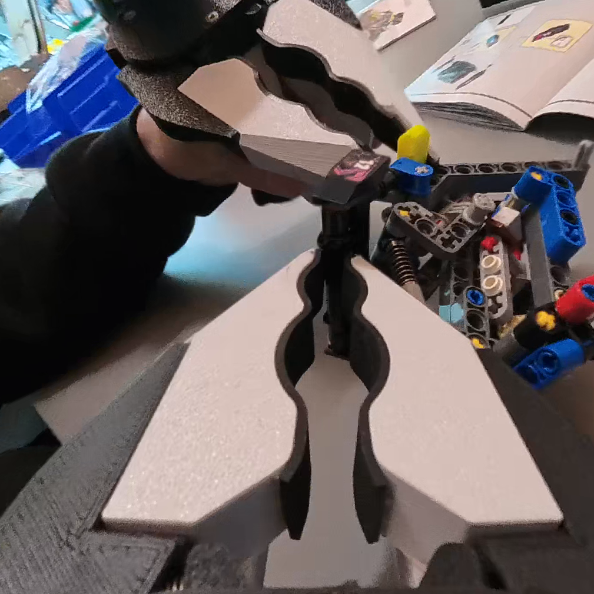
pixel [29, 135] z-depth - 100.0cm
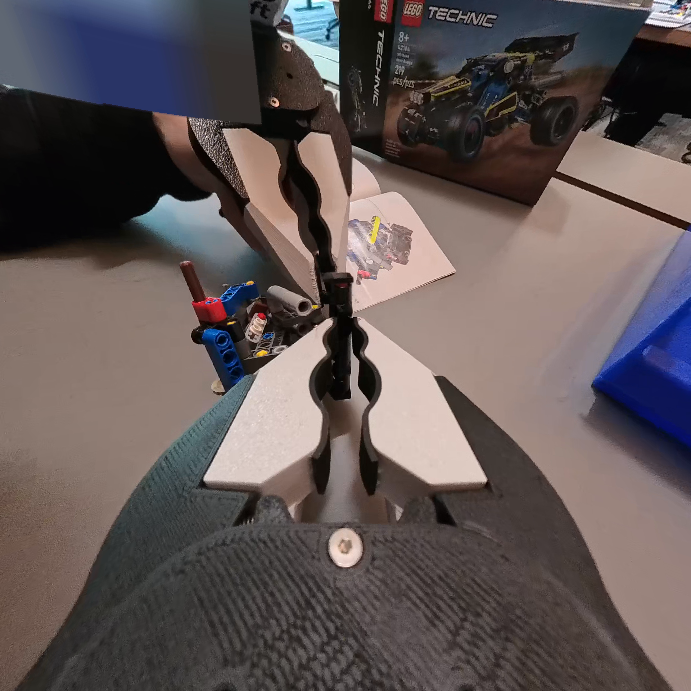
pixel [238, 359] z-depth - 13.4cm
